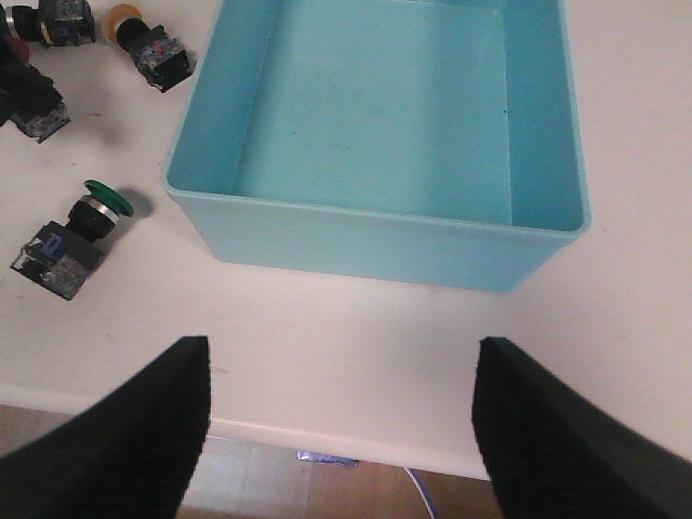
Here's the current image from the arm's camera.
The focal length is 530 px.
How far does the camera sit from the surface at column 146, row 21? I need it in centimeters. Just the number.
50.4
Depth estimate for the surface at column 537, row 295, please. I need it in centimeters. Just the number.
39.0
farther from camera: the surface at column 449, row 66 than the surface at column 424, row 400? (Y/N)
Y
What's the range from the camera to the surface at column 128, row 502? I need it in centimeters. Just the number.
7.5
Camera distance of the surface at column 439, row 43? I need it in centimeters. Just the number.
50.1
What's the camera depth reading for the surface at column 40, row 288? I need it in centimeters. Just the number.
37.8
Give me the direct distance from the surface at column 439, row 43 to the surface at column 449, row 66. I need it in centimeters. Just the number.
2.9
